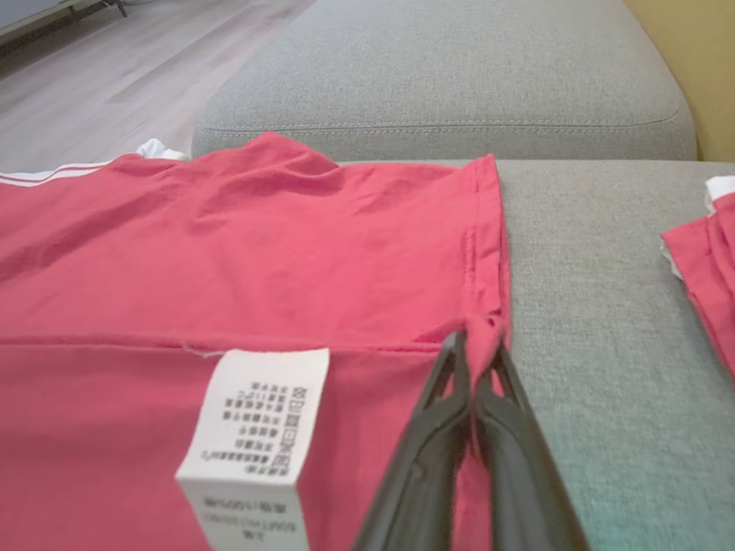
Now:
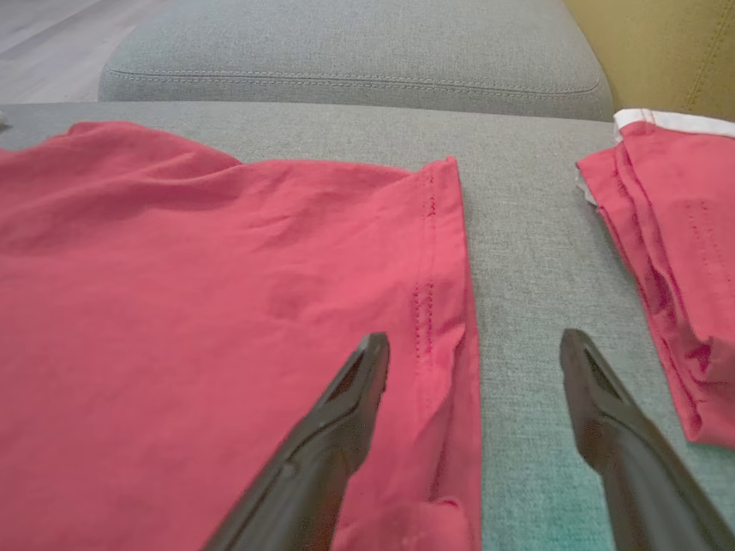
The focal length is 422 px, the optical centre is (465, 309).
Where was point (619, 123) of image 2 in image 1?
[712, 193]
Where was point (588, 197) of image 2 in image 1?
[676, 271]
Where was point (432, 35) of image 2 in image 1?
[500, 74]
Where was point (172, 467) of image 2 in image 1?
out of view
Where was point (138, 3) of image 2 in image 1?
[227, 43]
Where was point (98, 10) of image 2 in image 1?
[193, 52]
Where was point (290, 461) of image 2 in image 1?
on the gripper
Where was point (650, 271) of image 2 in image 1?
out of view
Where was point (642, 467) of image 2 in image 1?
on the gripper
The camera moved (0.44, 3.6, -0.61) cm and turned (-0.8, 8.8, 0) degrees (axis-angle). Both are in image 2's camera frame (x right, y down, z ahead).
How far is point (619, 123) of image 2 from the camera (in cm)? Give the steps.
Match in image 1: (712, 193)
Lens distortion: small
With the camera's turn undone = (712, 193) rotated by (0.8, -8.8, 0) degrees = (632, 195)
Disparity in y = 195 - 123 = 72 px
Pixels from centre = 195 - 309 = -114 px
Depth = (focal length × move down - pixels from centre × move ahead) / disparity = (422 × 3.6 - (-114) × (-0.61)) / 72 = (1519.2 - 69.54) / 72 = 1449.66 / 72 = 20.1 cm
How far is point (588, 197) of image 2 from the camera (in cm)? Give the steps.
Match in image 1: (676, 271)
Lens distortion: small
With the camera's turn undone = (676, 271) rotated by (0.8, -8.8, 0) degrees = (600, 268)
Disparity in y = 268 - 197 = 71 px
Pixels from centre = 268 - 309 = -41 px
Depth = (focal length × move down - pixels from centre × move ahead) / disparity = (422 × 3.6 - (-41) × (-0.61)) / 71 = (1519.2 - 25.01) / 71 = 1494.19 / 71 = 21.0 cm
